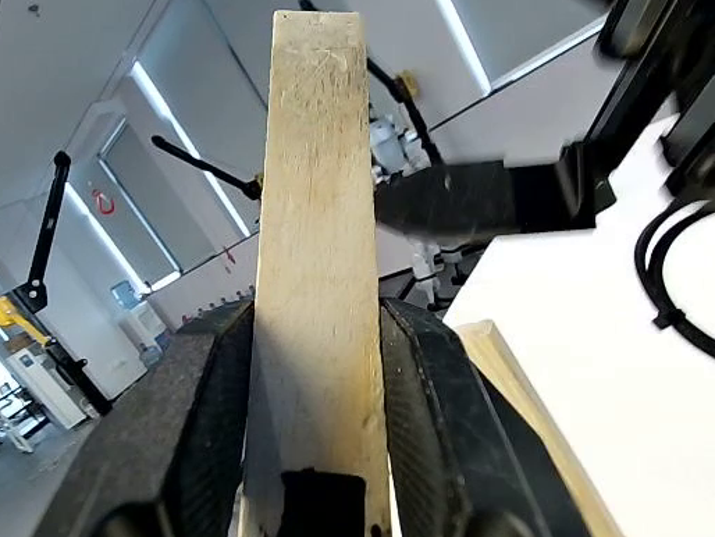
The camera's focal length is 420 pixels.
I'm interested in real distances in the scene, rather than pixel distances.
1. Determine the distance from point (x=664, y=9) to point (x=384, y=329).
~11.8 centimeters
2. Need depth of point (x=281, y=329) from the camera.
~8.9 centimeters
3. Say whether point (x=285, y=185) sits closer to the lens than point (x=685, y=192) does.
Yes
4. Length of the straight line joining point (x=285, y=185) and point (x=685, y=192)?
~12.4 centimeters
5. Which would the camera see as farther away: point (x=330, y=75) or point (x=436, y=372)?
Point (x=330, y=75)
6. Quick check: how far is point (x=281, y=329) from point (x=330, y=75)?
~7.4 centimeters
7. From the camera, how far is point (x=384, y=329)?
~8.8 centimeters
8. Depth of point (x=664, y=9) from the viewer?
~12.2 centimeters
